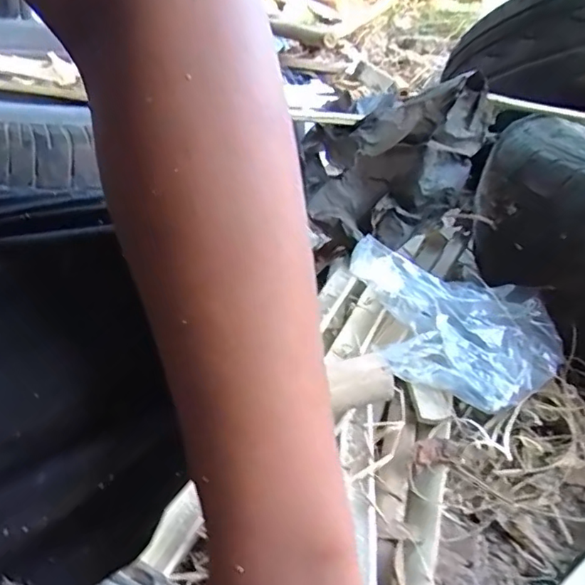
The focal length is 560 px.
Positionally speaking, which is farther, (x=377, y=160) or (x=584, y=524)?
(x=377, y=160)

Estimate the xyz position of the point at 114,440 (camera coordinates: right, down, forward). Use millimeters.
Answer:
(-72, 60, 227)

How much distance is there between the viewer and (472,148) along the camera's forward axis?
0.631 m

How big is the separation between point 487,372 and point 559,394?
6.3cm

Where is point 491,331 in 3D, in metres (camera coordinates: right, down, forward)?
(0.176, 0.035, 0.495)

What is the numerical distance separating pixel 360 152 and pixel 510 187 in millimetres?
170

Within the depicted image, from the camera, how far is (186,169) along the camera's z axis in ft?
0.590

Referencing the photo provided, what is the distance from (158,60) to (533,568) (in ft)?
1.281

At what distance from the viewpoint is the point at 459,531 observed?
0.402 metres

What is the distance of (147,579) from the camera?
26.8cm

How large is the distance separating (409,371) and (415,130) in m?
0.294

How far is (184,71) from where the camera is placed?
0.568 ft

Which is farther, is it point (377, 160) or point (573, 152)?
point (377, 160)

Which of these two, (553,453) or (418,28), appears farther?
(418,28)

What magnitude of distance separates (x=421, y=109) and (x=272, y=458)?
19.23 inches

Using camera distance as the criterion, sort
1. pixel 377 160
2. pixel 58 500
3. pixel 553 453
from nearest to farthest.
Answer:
pixel 58 500, pixel 553 453, pixel 377 160

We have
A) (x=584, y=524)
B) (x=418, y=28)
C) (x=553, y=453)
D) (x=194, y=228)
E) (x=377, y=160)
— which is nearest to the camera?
(x=194, y=228)

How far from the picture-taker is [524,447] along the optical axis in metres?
0.472

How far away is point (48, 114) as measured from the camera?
19.25 inches

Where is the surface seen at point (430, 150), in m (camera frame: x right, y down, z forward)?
(0.149, -0.153, 0.603)

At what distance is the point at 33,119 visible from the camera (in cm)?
48.2

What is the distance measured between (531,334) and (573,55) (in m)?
0.496

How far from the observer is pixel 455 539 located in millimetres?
394
